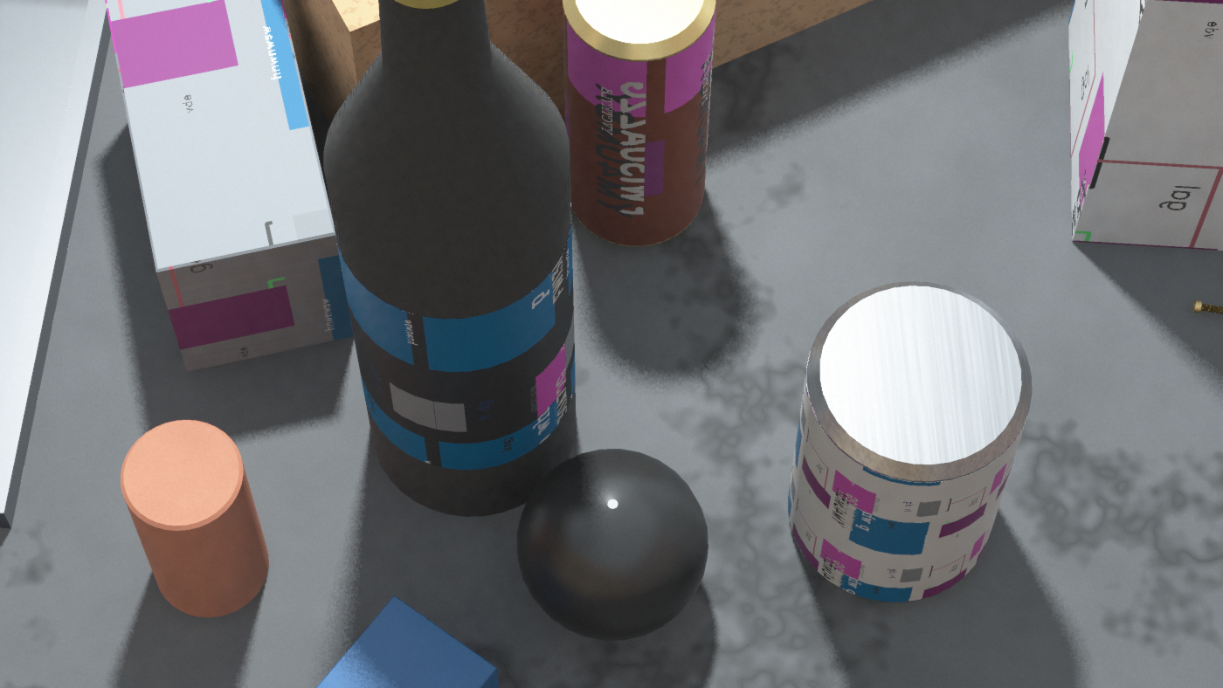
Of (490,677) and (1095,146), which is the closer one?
(490,677)

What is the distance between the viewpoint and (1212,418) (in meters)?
0.973

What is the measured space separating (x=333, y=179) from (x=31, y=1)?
1.025 ft

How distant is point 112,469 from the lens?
96.2cm

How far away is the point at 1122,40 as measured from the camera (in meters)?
0.915

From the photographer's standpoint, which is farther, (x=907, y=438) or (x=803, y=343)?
(x=803, y=343)

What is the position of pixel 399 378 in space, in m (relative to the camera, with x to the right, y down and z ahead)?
(-0.070, 0.011, 0.868)

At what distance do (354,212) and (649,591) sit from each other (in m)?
0.179

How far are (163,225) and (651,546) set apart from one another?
0.207 meters

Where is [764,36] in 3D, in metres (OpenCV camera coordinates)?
(0.061, -0.123, 1.045)

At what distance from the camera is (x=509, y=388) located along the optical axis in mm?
871

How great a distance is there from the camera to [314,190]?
92.9 cm

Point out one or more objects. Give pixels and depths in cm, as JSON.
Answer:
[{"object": "cylinder", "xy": [196, 517], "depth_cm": 86.8}, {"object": "ball", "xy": [612, 544], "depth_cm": 87.9}]

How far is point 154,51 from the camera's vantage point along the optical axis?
957 mm

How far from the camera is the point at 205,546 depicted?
0.882m

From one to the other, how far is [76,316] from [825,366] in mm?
304

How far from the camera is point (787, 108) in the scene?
103.7cm

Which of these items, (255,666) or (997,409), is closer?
(997,409)
